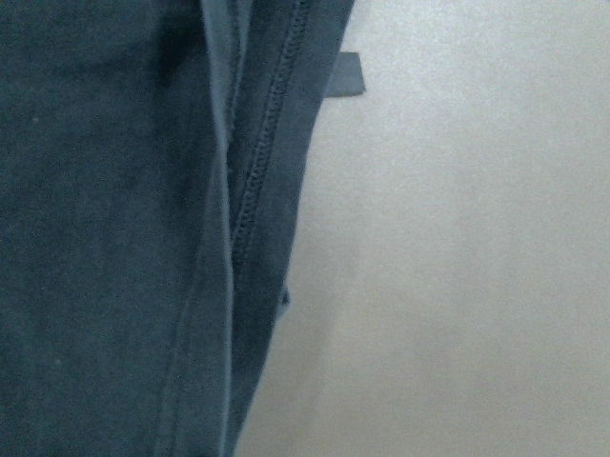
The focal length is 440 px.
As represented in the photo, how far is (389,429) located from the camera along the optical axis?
0.163 metres

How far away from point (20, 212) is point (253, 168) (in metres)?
0.075

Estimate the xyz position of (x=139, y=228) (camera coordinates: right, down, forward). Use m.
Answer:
(-0.055, 0.000, 0.145)

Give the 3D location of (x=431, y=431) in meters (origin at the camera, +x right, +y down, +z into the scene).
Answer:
(0.047, 0.077, 0.166)

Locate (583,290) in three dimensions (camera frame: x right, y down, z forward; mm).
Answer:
(114, 26, 181)

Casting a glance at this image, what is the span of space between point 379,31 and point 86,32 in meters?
0.105

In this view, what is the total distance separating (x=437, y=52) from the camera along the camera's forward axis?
17.6 centimetres

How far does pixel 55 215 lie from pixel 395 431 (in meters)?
0.141

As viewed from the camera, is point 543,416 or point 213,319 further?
point 543,416

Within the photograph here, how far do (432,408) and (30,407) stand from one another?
0.138m

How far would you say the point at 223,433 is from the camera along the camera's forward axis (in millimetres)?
141

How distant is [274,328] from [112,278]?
0.180 feet

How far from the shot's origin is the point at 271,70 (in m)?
0.154

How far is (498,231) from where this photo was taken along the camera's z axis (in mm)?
176

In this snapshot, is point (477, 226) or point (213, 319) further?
point (477, 226)

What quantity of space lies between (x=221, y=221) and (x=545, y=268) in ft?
0.429

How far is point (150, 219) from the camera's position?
0.478 ft

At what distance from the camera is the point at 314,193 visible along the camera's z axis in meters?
0.164

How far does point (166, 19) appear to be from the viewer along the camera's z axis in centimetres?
14.9

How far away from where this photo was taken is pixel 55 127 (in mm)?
143

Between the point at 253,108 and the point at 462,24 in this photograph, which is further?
the point at 462,24
